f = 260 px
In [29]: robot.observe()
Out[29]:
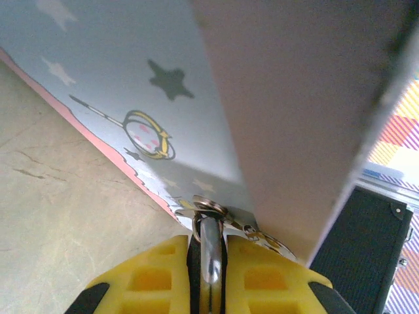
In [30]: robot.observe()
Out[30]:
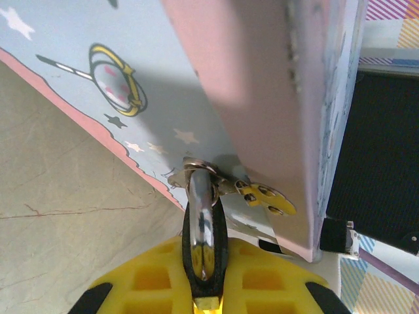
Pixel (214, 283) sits 0.07 m from the camera.
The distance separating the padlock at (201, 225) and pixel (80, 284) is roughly 0.10 m.
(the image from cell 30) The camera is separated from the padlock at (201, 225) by 0.07 m.
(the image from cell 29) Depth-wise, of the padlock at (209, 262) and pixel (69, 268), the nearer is the padlock at (209, 262).
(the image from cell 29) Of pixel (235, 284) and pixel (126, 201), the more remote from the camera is pixel (126, 201).
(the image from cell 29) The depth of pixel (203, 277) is 0.06 m.
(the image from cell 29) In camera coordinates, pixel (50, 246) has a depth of 0.09 m.
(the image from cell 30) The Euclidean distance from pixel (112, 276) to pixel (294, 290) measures 0.05 m.
